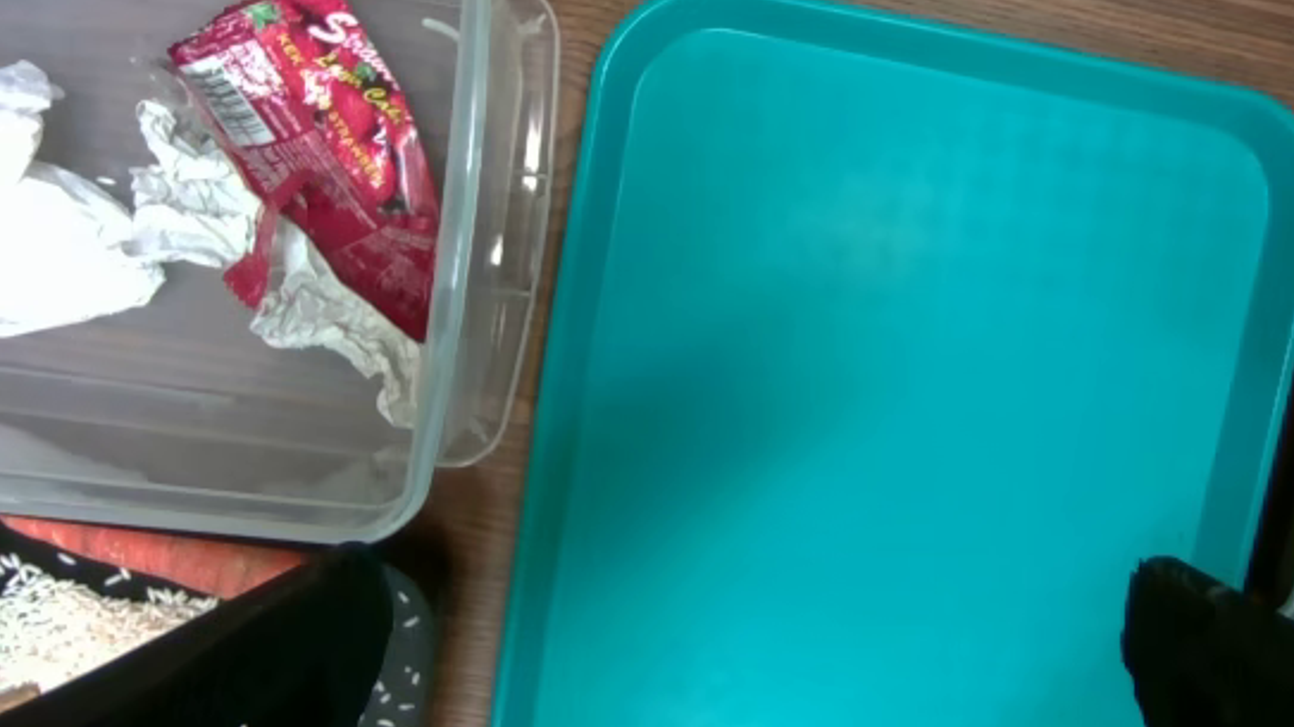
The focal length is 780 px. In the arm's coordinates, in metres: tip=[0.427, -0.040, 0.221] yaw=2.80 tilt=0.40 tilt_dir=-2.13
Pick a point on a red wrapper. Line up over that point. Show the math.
Red wrapper: at (284, 70)
Where the gripper would land: (706, 358)
Error right in the picture ≈ -0.151 m
Error up in the picture ≈ 0.105 m
Picture right, in the arm's axes = (cos(yaw), sin(yaw)) = (cos(2.80), sin(2.80)) = (-0.942, 0.335)
Picture up, in the arm's axes = (-sin(yaw), cos(yaw)) = (-0.335, -0.942)
Move = error right · picture right + error up · picture up = -0.151 · (-0.942, 0.335) + 0.105 · (-0.335, -0.942) = (0.107, -0.149) m
Goal = tip + move = (0.427, -0.040) + (0.107, -0.149) = (0.534, -0.189) m
Distance to move = √(0.107² + (-0.149)²) = 0.183 m
Lined up to begin with (within 0.02 m)? 0.183 ≥ 0.02, so no
